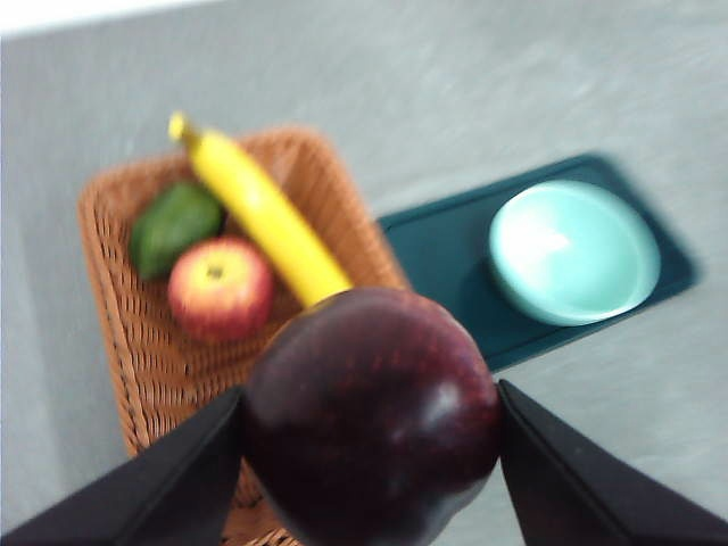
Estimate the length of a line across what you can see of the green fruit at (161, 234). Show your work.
Physical span ≈ 7.3 cm
Endpoints: (132, 259), (211, 194)
Span in the image = √((211 − 132)² + (259 − 194)²) = 102 px
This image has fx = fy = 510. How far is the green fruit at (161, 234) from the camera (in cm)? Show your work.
Depth = focal length × physical span / span in the image = 510 × 7.3 / 102 = 36.5 cm
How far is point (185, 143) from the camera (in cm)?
35.2
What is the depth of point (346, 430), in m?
0.095
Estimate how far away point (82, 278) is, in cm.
41.2
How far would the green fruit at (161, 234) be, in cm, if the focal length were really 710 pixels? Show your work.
Depth = focal length × physical span / span in the image = 710 × 7.3 / 102 = 50.8 cm
